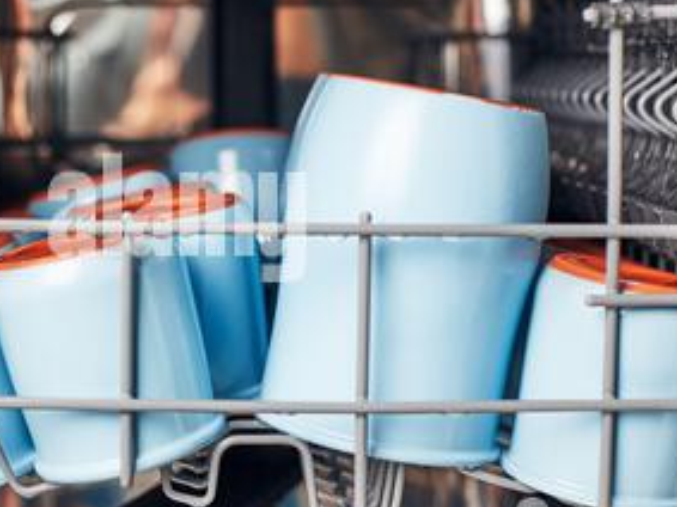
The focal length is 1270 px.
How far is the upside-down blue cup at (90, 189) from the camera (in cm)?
85.7
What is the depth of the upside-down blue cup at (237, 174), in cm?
98.7
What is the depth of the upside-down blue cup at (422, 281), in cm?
63.4
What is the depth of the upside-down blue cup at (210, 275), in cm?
71.5
